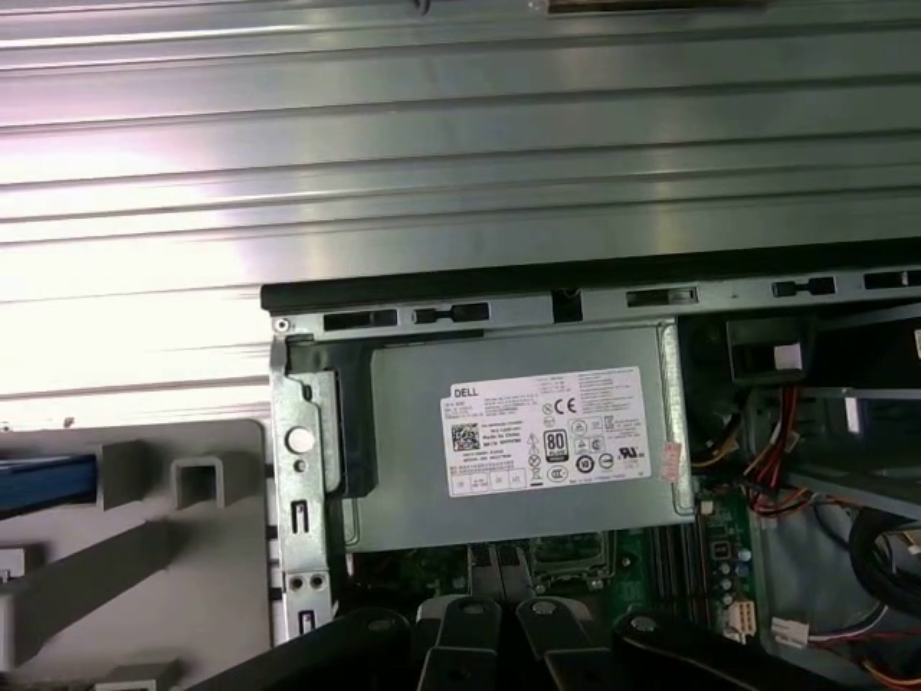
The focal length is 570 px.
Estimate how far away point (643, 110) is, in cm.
38.9
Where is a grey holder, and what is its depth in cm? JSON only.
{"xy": [160, 563], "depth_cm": 35.2}
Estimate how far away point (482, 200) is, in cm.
38.3
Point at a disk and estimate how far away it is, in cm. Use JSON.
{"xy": [43, 482], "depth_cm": 28.8}
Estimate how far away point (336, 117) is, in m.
0.39
